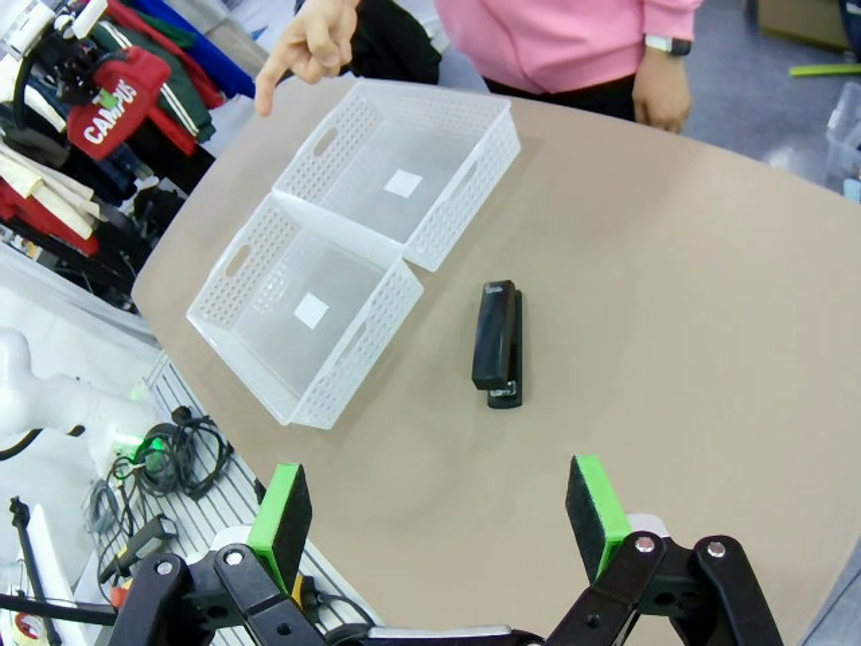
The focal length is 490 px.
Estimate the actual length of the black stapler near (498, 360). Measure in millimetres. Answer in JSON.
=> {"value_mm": 119}
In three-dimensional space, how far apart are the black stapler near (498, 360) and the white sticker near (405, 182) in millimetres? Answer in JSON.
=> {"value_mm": 326}
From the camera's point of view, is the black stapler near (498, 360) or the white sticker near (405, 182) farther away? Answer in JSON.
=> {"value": "white sticker"}
